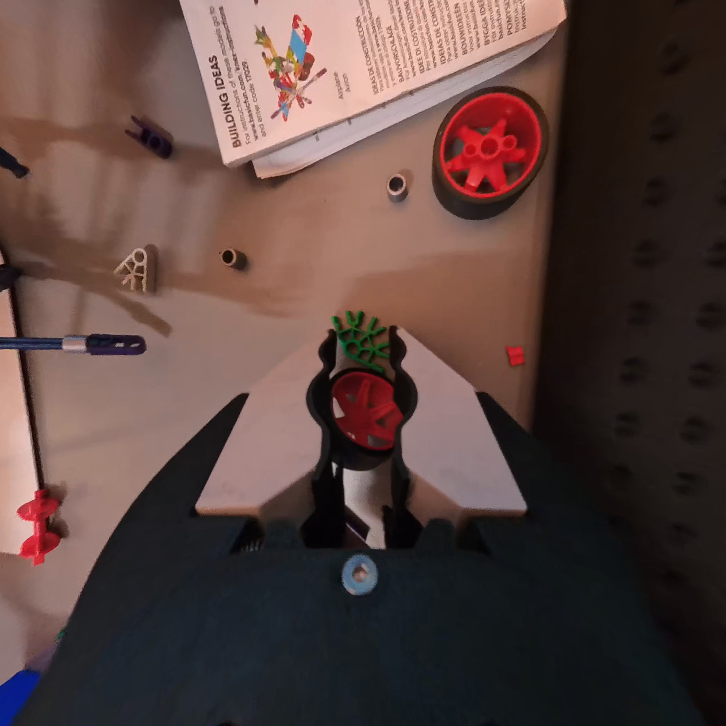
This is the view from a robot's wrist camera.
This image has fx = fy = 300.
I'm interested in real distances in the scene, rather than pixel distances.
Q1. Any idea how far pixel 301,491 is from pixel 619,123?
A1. 16.4 cm

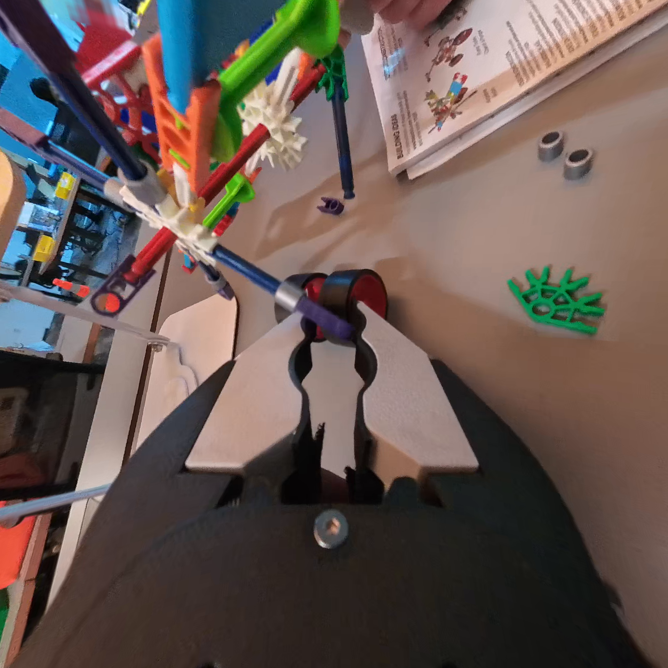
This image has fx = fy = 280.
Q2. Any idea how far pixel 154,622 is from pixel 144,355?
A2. 41.4 cm

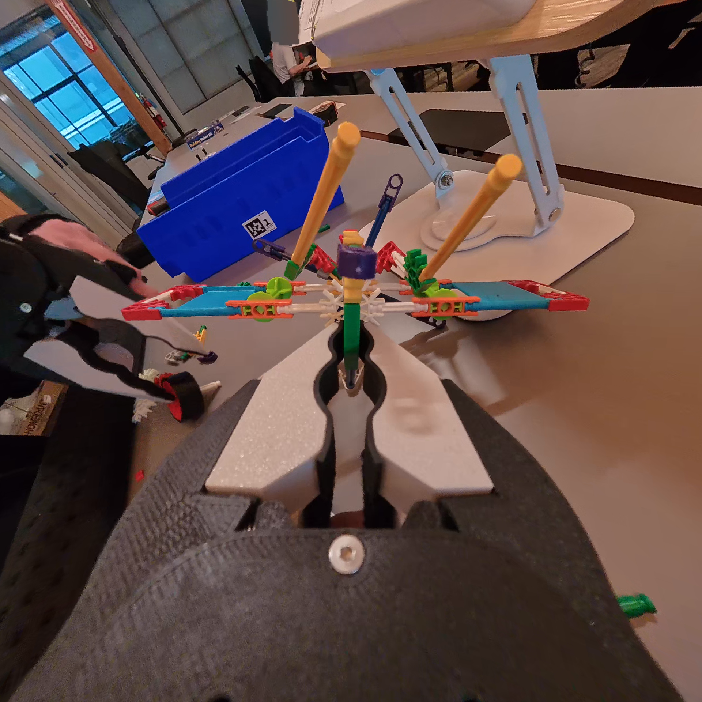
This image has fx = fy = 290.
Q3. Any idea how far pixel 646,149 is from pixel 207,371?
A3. 48.4 cm

